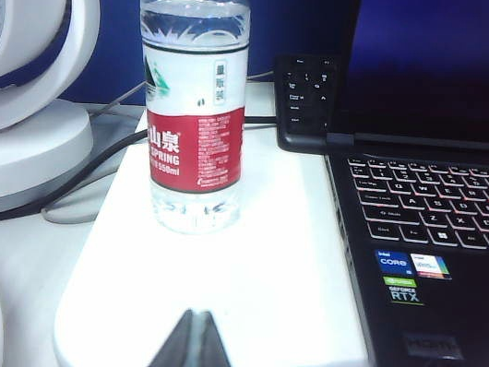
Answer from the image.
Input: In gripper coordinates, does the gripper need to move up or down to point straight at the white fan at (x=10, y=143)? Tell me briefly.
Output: The gripper should go down.
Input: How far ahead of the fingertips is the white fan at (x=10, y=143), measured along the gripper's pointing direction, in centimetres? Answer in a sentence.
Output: The fingertips would draw even with the white fan at (x=10, y=143) after a forward move of 27.3 centimetres.
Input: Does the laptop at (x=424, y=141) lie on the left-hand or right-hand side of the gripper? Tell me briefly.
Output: The laptop at (x=424, y=141) lies to the gripper's right.
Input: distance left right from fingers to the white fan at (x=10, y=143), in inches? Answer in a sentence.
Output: Measured sideways from the fingers, the position of the white fan at (x=10, y=143) is 8.0 inches left.
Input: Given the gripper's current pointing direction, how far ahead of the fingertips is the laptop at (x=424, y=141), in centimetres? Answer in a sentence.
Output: The approach depth from the fingertips to the laptop at (x=424, y=141) is about 26.8 centimetres.
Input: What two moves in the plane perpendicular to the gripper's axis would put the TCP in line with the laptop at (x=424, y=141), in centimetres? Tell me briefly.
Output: Go 17.3 centimetres right and 9.8 centimetres down.
